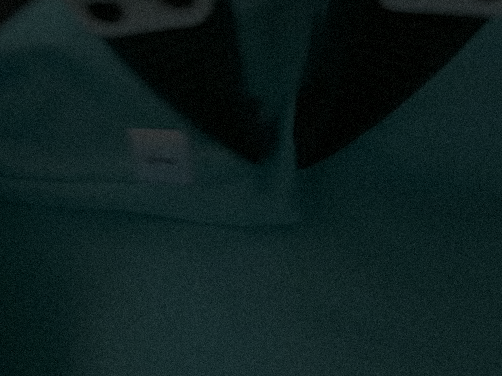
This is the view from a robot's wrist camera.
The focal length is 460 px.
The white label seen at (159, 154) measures 0.018 m across.
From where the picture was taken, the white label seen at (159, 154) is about 0.141 m away.
